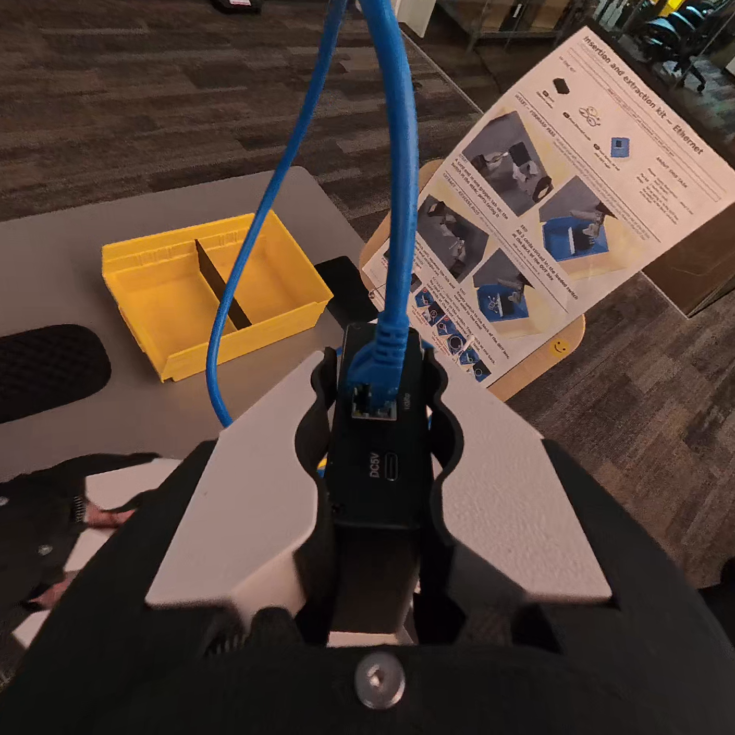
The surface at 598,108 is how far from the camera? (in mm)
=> 509 millimeters
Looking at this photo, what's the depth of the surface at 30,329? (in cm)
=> 66.6 centimeters
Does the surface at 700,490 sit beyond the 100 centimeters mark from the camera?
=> yes
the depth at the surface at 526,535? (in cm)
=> 7.0 centimeters
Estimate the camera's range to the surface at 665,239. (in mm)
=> 473 millimeters
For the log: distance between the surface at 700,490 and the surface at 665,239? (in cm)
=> 193.2 centimeters
